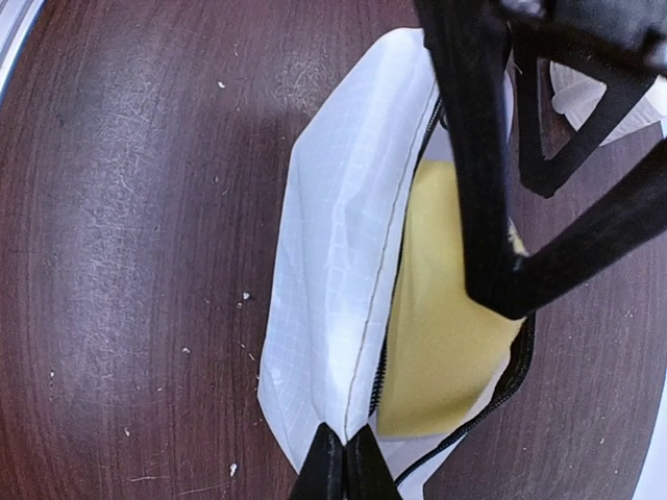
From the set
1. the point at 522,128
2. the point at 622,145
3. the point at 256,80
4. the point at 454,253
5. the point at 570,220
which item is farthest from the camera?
the point at 622,145

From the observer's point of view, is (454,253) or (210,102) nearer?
(454,253)

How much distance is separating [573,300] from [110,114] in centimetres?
36.1

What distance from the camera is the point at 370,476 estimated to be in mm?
64

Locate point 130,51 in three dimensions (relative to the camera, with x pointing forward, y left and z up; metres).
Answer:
(0.169, 0.129, 0.121)

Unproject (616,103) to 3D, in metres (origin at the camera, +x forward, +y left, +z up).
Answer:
(0.106, -0.115, 0.059)

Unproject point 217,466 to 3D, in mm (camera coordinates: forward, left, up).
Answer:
(168, 70, -125)

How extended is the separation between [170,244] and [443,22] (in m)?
0.168

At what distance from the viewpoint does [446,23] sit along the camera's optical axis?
0.043 meters

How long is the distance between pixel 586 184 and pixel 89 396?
407mm

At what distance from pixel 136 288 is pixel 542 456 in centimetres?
33.3

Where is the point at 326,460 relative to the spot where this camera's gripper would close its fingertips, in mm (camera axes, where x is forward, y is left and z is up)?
(-22, 4, 6)

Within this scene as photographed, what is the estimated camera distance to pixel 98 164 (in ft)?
0.532

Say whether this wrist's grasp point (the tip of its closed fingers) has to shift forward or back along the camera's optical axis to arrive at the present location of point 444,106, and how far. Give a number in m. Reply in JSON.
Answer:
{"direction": "back", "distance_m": 0.039}

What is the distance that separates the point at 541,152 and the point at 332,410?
0.133m

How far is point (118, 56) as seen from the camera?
0.167m

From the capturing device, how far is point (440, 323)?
8.5 centimetres

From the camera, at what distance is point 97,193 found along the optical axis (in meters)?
0.162

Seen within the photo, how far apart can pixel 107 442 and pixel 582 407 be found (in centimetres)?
37.3

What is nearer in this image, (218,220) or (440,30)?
(440,30)

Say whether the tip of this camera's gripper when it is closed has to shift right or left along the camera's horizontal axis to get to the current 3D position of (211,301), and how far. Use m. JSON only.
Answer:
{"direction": "left", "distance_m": 0.068}

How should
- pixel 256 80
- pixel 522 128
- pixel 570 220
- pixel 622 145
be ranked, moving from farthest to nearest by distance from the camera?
pixel 622 145 > pixel 570 220 > pixel 256 80 > pixel 522 128

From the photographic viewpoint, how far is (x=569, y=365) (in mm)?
246

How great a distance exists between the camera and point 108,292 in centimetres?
16.0

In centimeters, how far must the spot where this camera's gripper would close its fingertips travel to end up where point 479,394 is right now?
4.5

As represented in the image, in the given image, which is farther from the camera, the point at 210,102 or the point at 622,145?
the point at 622,145

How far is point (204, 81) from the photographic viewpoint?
0.595 ft
